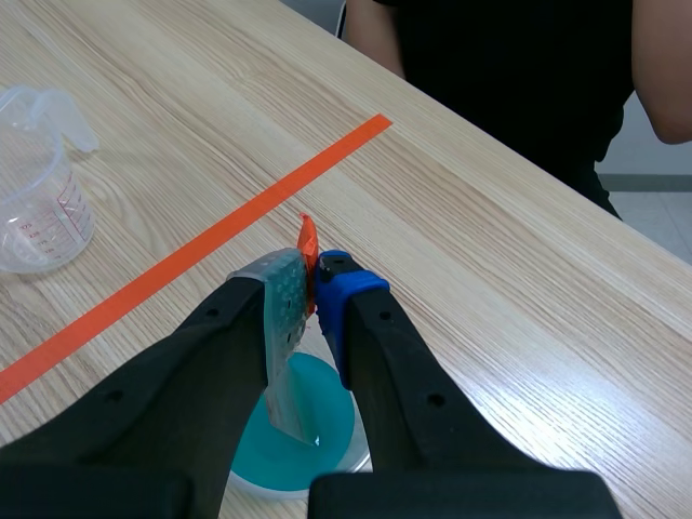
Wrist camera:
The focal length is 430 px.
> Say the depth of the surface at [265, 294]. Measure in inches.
approximately 3.9 inches
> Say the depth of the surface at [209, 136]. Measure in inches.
approximately 15.8 inches
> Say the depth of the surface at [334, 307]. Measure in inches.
approximately 4.1 inches
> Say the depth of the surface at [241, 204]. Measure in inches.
approximately 14.3 inches
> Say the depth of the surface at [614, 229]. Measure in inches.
approximately 15.3 inches
